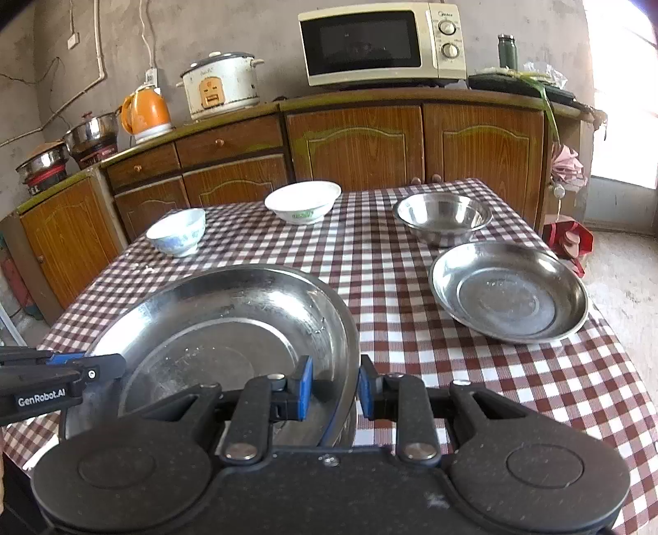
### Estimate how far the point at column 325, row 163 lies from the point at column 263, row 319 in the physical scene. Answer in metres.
0.72 metres

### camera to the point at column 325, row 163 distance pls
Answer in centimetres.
81 centimetres

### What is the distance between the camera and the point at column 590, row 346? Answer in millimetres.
247 millimetres

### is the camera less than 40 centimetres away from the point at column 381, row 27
No

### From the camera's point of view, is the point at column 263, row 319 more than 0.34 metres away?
No

